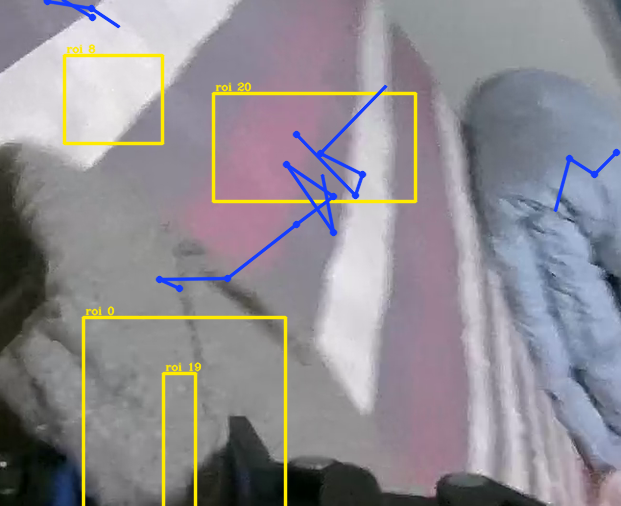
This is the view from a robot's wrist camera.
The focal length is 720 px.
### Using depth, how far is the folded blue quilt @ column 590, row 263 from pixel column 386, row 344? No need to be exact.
0.59m

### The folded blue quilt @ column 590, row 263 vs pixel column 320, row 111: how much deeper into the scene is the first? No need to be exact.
0.40m

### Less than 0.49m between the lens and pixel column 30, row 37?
yes

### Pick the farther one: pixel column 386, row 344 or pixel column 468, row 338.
pixel column 468, row 338

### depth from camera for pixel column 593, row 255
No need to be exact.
0.95m

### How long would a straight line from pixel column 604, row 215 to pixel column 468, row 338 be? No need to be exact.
0.37m

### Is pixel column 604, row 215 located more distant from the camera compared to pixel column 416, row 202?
yes

